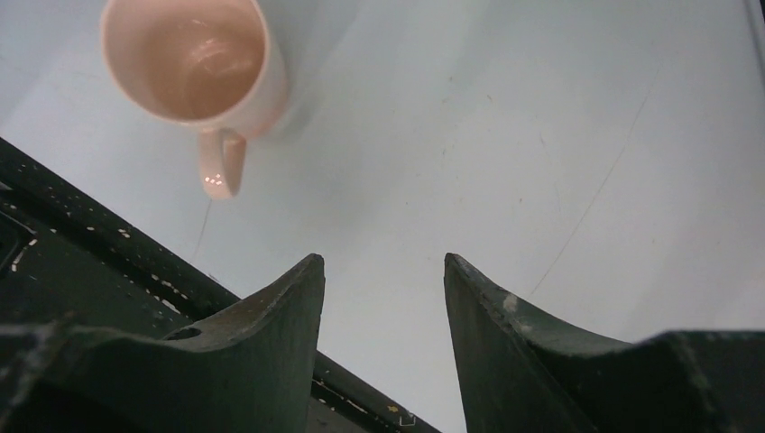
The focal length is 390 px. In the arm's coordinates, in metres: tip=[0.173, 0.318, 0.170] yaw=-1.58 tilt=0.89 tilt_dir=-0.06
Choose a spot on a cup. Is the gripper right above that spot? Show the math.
Cup: pixel (192, 56)
Going straight down, the gripper lands at: (373, 240)
Error right in the picture ≈ -0.130 m
Error up in the picture ≈ 0.134 m
Picture right, in the arm's axes = (cos(yaw), sin(yaw)) = (cos(-1.58), sin(-1.58)) = (-0.009, -1.000)
Picture up, in the arm's axes = (-sin(yaw), cos(yaw)) = (1.000, -0.009)
Move = error right * picture right + error up * picture up = -0.130 * (-0.009, -1.000) + 0.134 * (1.000, -0.009) = (0.135, 0.129) m
Goal = tip + move = (0.173, 0.318) + (0.135, 0.129) = (0.308, 0.447) m
Length of the move = sqrt(0.135^2 + 0.129^2) = 0.187 m
Lined up (within 0.02 m)? 0.187 >= 0.02, so no
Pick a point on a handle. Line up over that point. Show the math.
Handle: pixel (221, 143)
Going straight down, the gripper lands at: (373, 240)
Error right in the picture ≈ -0.088 m
Error up in the picture ≈ 0.059 m
Picture right, in the arm's axes = (cos(yaw), sin(yaw)) = (cos(-1.58), sin(-1.58)) = (-0.009, -1.000)
Picture up, in the arm's axes = (-sin(yaw), cos(yaw)) = (1.000, -0.009)
Move = error right * picture right + error up * picture up = -0.088 * (-0.009, -1.000) + 0.059 * (1.000, -0.009) = (0.060, 0.087) m
Goal = tip + move = (0.173, 0.318) + (0.060, 0.087) = (0.233, 0.405) m
Length of the move = sqrt(0.060^2 + 0.087^2) = 0.106 m
Lined up already (within 0.02 m)? 0.106 >= 0.02, so no
